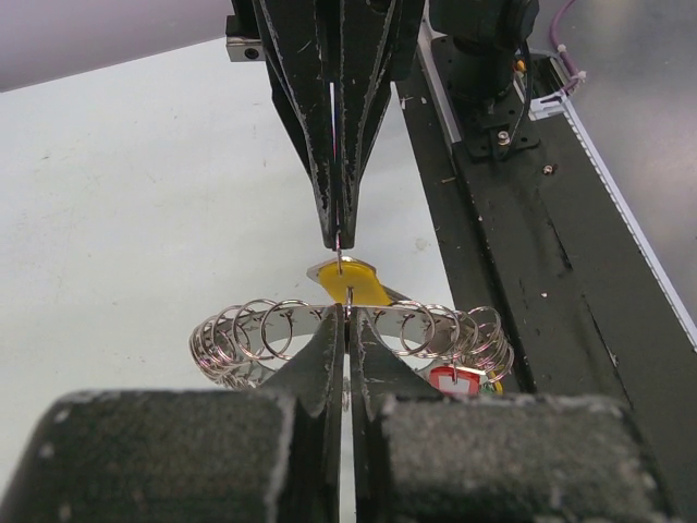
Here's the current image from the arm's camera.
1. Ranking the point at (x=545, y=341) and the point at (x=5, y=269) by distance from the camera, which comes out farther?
point at (x=5, y=269)
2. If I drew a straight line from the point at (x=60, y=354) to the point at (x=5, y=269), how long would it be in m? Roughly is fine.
0.15
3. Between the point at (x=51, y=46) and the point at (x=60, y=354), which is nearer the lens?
point at (x=60, y=354)
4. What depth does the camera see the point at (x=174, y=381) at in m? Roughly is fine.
0.37
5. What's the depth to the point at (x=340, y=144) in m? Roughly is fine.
0.14
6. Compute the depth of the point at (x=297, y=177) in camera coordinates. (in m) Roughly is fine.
0.46
